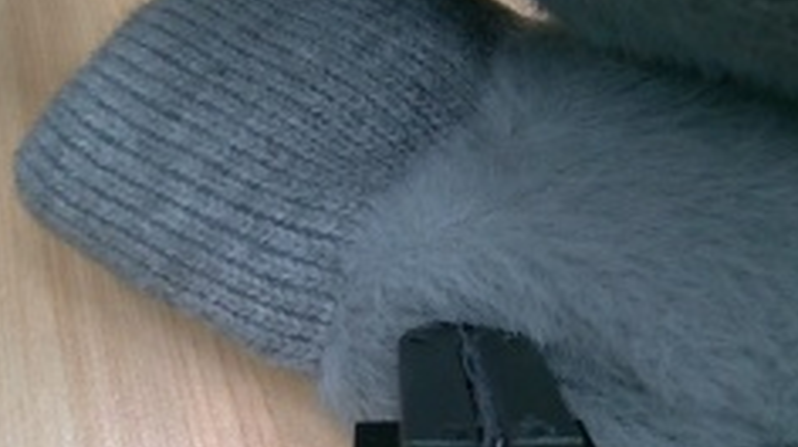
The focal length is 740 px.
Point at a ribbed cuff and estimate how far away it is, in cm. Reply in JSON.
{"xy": [224, 160], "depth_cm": 11.6}
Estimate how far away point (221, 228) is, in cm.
11.6
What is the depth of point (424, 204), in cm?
11.5
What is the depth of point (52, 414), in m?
0.132
